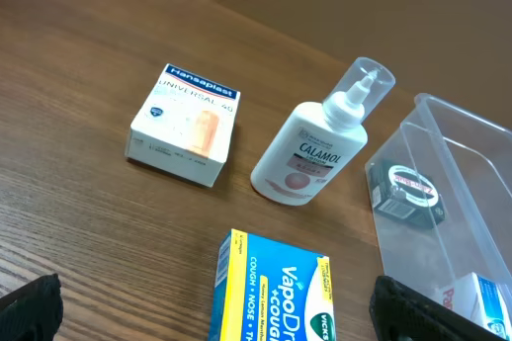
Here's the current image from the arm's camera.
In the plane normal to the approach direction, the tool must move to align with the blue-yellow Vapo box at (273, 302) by 36 millimetres right and 89 millimetres down.
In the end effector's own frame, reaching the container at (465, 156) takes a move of 275 millimetres right, 61 millimetres down and 258 millimetres forward.
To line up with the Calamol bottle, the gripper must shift right.
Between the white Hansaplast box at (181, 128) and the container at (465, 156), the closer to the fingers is the white Hansaplast box.
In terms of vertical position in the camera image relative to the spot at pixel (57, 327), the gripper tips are further up.
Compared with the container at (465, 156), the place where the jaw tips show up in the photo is lower.
